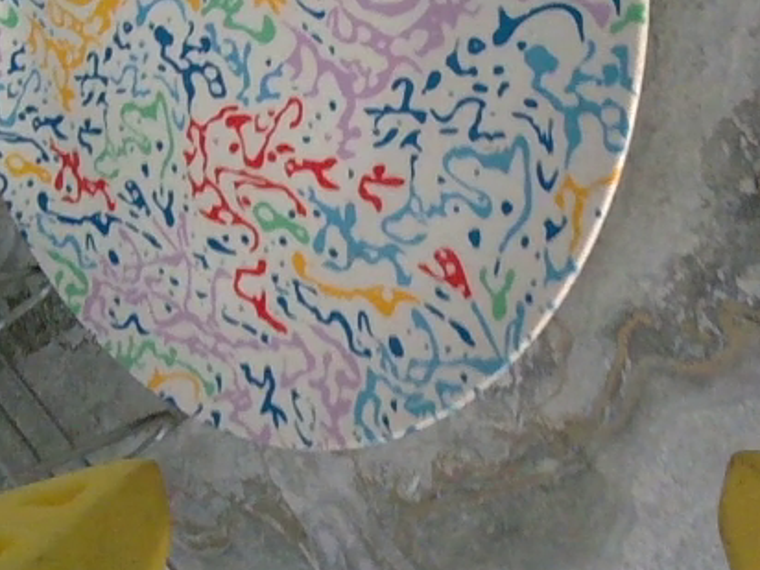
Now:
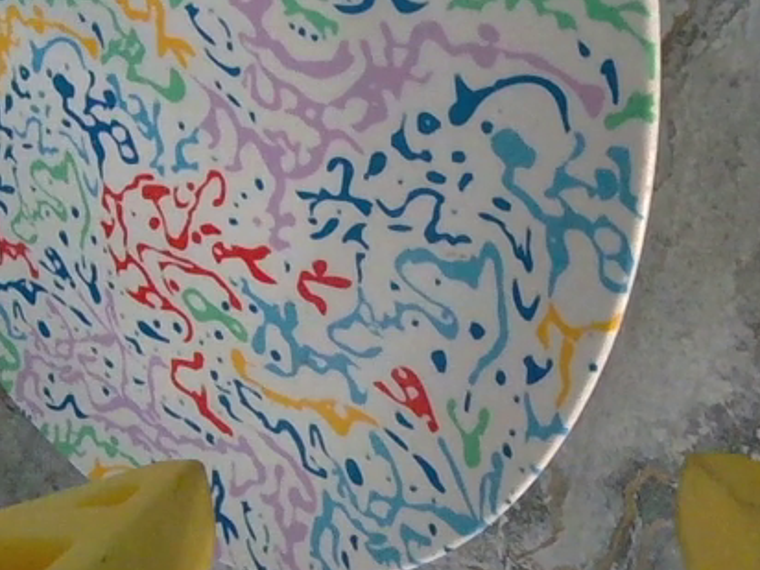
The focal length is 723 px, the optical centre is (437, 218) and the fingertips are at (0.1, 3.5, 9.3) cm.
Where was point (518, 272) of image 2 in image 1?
[541, 155]
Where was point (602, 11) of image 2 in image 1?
out of view
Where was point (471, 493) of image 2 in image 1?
[497, 340]
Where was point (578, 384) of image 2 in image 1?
[587, 230]
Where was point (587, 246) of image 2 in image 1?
[595, 124]
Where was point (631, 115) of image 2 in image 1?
[629, 20]
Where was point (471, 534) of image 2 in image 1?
[497, 372]
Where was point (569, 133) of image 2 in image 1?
[583, 42]
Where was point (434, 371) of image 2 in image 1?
[470, 247]
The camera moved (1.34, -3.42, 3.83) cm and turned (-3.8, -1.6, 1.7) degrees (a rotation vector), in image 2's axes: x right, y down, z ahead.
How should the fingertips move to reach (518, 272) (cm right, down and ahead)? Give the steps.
Match in image 1: (541, 155)
Lens distortion: small
Corrected for the turn = (541, 155) rotated by (3.8, 1.6, -1.7) degrees = (560, 103)
Parallax in y = 103 - 272 = -169 px
Pixels from centre = 103 - 218 = -115 px
Depth = (focal length * move down - pixels from centre * move ahead) / parallax = (723 * (-3.42) - (-115) * 3.83) / (-169) = (-2472.66 - (-440.45)) / (-169) = -2032.21 / (-169) = 12.0 cm
Right of the camera = (x - centre x) * depth / focal length = (518 - 437) * 12.0 / 723 = 1.3 cm
Down from the camera = (y - centre y) * depth / focal length = (272 - 218) * 12.0 / 723 = 0.9 cm
From the fingertips = (right, down, depth) - fingertips = (1.3, 0.9, 12.0) - (0.1, 3.5, 9.3) = (1.2, -2.6, 2.7) cm
Between the fingers? no
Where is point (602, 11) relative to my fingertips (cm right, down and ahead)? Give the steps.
Match in image 1: out of view, so can't triangulate
Depth: about 9.4 cm
Right of the camera = (x - centre x) * depth / focal length = (602 - 437) * 9.4 / 723 = 2.1 cm
Down from the camera = (y - centre y) * depth / focal length = (11 - 218) * 9.4 / 723 = -2.7 cm
From the fingertips = (right, down, depth) - fingertips = (2.1, -2.7, 9.4) - (0.1, 3.5, 9.3) = (2.0, -6.2, 0.1) cm
Between the fingers? no
